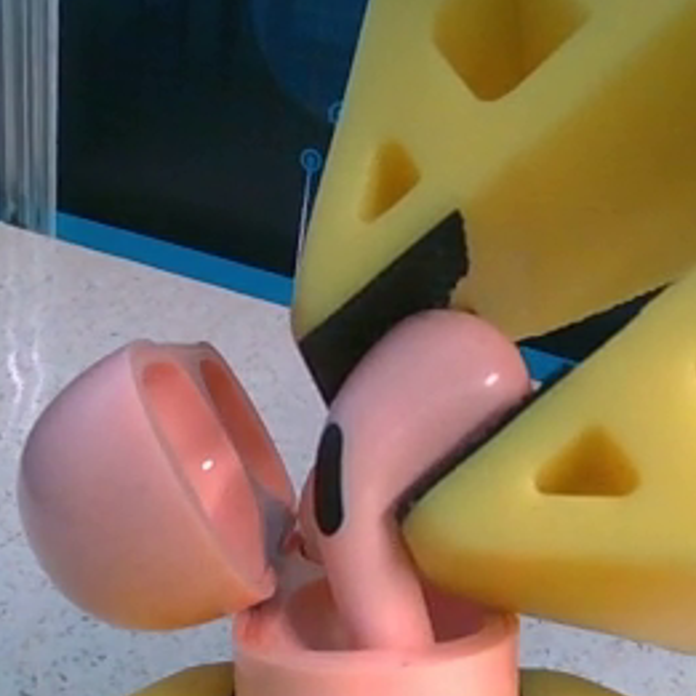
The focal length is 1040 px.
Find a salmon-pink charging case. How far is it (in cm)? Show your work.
Location: (153, 489)
Endpoints: (89, 368), (215, 621)
Size in pixels = √((215 − 89)² + (621 − 368)²) = 283 px
Actual size ≈ 2.0 cm
Distance = focal length × actual size / size in pixels = 1040 × 2.0 / 283 = 7.3 cm
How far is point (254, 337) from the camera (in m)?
0.70
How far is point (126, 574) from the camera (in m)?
0.07
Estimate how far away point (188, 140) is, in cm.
81.3
